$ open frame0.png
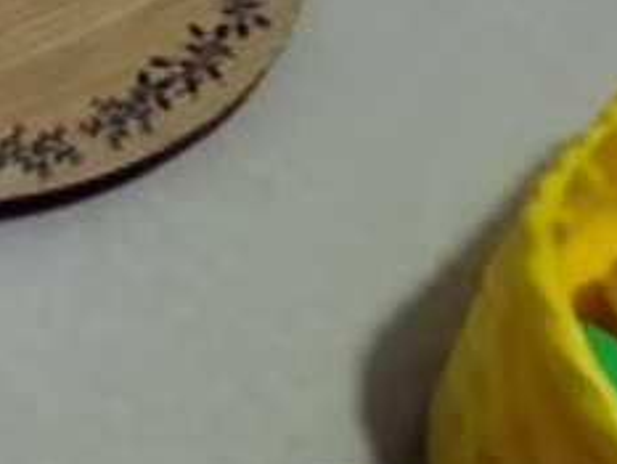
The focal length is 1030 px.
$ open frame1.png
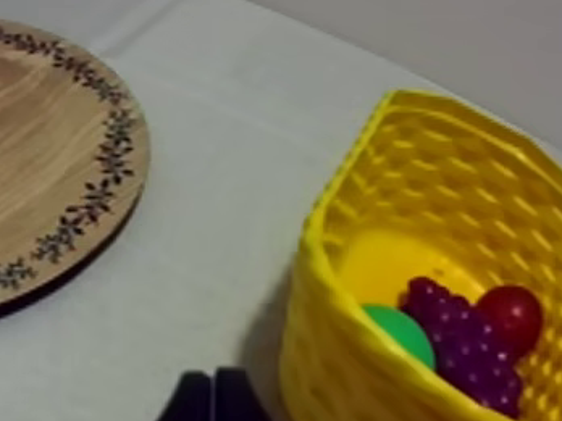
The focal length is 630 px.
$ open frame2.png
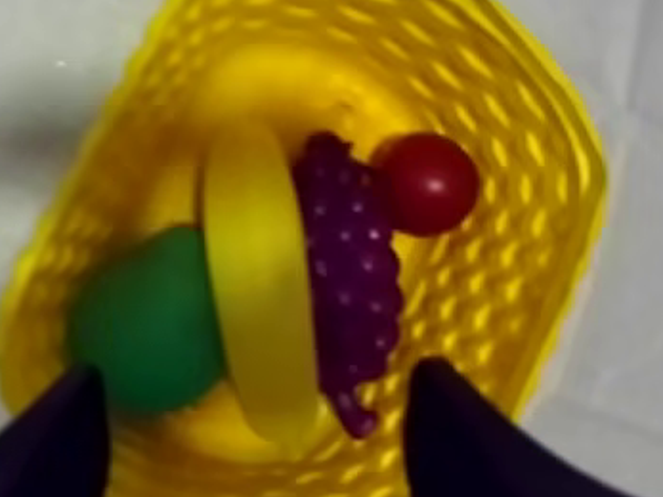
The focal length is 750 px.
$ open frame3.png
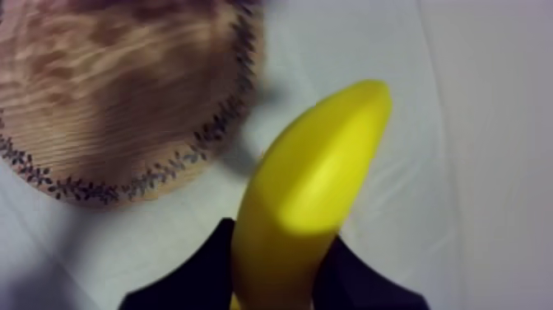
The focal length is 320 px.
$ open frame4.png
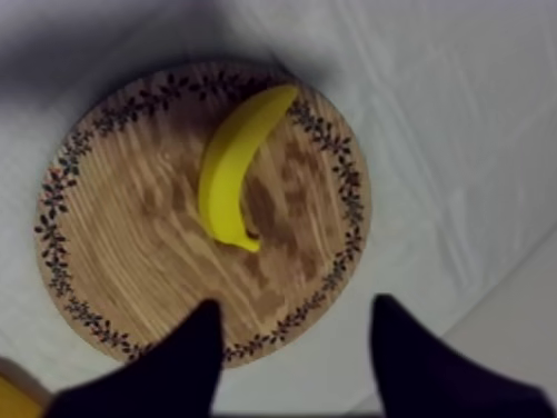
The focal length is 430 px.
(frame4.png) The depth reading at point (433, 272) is 491 mm.
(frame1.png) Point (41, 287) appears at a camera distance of 302 mm.
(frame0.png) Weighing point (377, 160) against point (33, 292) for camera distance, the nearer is point (33, 292).
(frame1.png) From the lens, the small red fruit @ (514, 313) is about 353 mm away.
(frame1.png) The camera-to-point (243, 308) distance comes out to 336 mm.
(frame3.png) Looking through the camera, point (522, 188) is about 365 mm away.
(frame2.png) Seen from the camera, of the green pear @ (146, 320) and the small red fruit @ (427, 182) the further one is the small red fruit.
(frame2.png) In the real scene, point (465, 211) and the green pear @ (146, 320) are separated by 144 mm, point to point.
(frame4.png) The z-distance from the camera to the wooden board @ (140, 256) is 350 mm.
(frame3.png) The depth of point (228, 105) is 298 mm.
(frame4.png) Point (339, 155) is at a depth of 367 mm.
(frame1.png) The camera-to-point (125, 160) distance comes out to 372 mm.
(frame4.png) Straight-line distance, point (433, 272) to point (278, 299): 198 mm.
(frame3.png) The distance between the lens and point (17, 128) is 225 mm.
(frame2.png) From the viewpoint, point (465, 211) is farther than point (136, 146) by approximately 62 mm.
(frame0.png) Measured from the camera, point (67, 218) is 309 mm away.
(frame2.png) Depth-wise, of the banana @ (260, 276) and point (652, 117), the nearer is the banana @ (260, 276).
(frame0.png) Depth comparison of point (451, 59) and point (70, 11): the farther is point (451, 59).
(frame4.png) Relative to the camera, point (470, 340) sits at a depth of 537 mm.
